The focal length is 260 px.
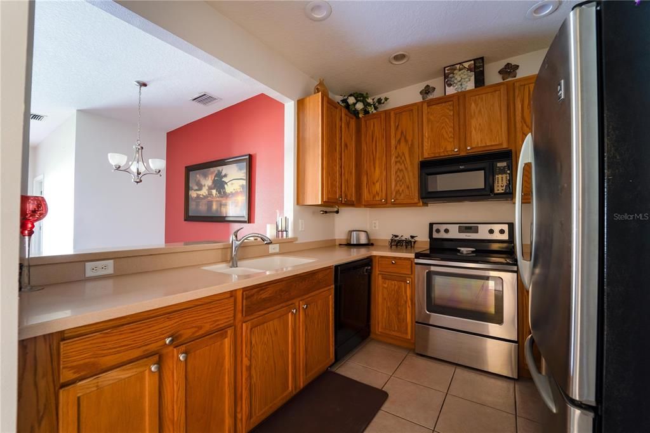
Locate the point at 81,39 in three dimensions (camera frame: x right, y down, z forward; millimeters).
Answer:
(-2008, -1458, 2180)

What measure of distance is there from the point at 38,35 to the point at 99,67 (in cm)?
50

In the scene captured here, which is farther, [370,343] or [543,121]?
[370,343]

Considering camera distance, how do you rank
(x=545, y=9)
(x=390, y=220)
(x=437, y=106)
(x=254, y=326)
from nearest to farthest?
(x=254, y=326) → (x=545, y=9) → (x=437, y=106) → (x=390, y=220)

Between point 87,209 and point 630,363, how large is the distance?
5.09 m

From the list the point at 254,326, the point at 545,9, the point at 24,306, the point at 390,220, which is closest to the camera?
the point at 24,306

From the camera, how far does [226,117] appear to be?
12.0 ft

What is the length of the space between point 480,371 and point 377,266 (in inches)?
43.7

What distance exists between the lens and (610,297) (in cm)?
62

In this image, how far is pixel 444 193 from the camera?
2449 mm

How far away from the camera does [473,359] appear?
2.04 metres

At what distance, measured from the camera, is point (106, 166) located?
12.8ft

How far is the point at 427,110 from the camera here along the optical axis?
8.38ft

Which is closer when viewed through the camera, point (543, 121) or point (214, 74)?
point (543, 121)

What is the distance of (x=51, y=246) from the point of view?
4043 millimetres

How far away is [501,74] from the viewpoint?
2430 millimetres

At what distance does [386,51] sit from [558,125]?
6.62 feet

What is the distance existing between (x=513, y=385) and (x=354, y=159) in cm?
232

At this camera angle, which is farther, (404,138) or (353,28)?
(404,138)

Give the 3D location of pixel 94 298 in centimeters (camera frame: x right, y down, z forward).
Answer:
(-88, 31, 100)

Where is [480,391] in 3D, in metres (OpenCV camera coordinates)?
(1.07, 1.20, 1.81)

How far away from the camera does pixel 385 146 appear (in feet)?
9.21

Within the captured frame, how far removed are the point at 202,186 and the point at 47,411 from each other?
11.3ft
